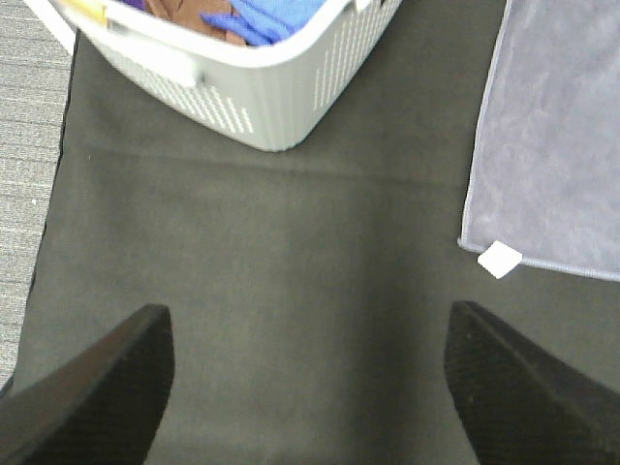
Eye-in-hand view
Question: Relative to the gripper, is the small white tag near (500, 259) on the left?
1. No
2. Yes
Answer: 1.

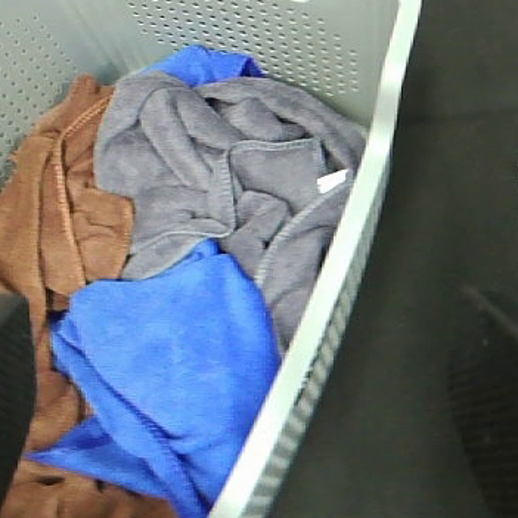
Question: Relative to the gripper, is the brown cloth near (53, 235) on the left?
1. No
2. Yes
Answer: 2.

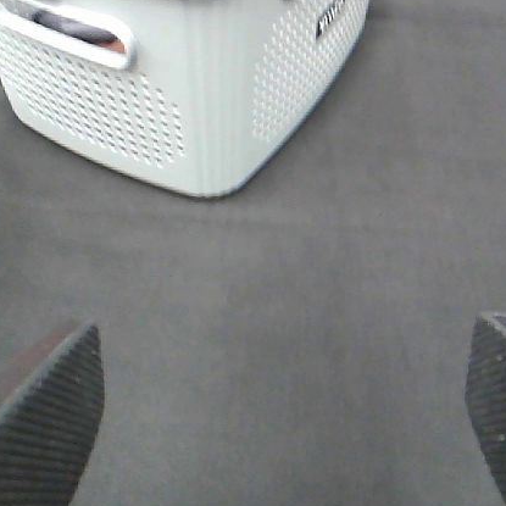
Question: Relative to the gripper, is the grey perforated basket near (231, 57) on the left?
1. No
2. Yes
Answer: 2.

